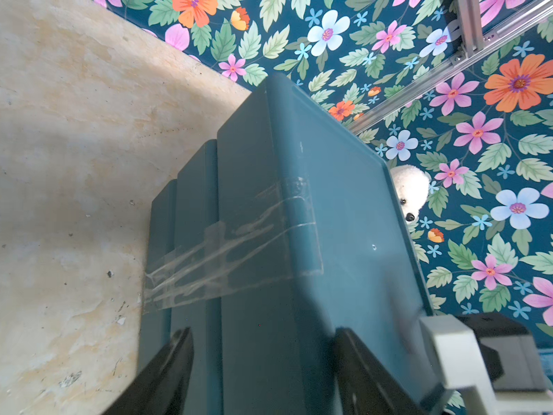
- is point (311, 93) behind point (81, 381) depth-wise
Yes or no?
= yes
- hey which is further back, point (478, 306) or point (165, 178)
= point (478, 306)
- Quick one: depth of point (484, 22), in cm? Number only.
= 55
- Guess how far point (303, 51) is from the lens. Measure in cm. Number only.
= 52
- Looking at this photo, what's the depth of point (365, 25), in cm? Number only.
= 50
